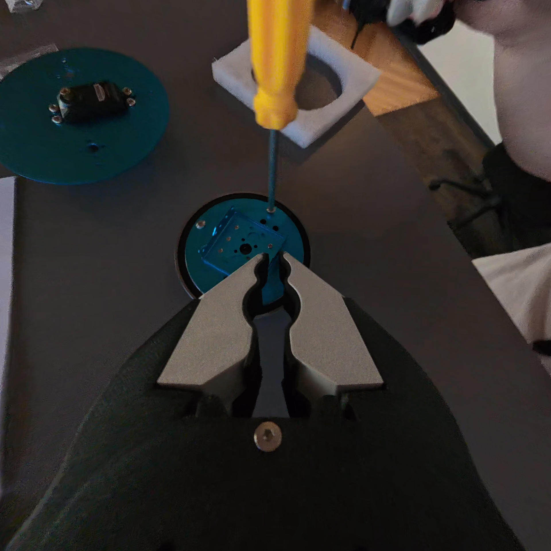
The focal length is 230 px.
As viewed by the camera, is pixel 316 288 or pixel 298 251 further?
pixel 298 251

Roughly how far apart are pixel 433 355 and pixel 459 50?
2658 millimetres

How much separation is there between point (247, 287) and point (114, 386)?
0.056 metres

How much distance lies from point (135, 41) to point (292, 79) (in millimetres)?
268

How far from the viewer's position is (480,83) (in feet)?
5.568

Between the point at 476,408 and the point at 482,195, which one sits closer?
the point at 476,408

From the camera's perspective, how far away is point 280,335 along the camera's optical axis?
16.5 centimetres

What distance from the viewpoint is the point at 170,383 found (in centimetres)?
6.5

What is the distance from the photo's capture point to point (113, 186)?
0.185m

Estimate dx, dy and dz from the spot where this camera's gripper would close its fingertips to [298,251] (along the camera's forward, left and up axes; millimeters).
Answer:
(9, -17, 2)

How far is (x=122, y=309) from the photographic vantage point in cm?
16.1

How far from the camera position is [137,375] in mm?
67

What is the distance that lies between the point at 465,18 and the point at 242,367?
20.7cm

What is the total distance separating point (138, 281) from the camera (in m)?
0.167

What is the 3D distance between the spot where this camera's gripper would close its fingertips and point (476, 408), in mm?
177

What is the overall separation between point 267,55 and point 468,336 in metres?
0.214

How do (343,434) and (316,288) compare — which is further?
(316,288)

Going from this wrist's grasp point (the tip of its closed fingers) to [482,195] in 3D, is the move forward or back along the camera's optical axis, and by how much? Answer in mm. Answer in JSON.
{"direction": "forward", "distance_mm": 1355}

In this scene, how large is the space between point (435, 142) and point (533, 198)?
0.920 m

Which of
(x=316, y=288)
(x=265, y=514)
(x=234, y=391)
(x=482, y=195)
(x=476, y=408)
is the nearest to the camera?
(x=265, y=514)

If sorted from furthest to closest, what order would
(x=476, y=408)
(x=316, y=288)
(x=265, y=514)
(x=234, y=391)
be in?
(x=476, y=408), (x=316, y=288), (x=234, y=391), (x=265, y=514)

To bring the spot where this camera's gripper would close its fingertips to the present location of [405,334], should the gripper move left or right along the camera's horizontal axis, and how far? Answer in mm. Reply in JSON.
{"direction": "right", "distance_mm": 97}

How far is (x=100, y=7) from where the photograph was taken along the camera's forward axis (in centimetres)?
23.6

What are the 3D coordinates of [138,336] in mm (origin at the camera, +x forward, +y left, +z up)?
(156, 93, -41)

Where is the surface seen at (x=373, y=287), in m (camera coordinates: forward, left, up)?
(0.180, -0.077, -0.010)

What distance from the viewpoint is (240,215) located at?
0.534 feet

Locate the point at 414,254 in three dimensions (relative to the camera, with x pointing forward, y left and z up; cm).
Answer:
(19.1, -11.5, 1.7)
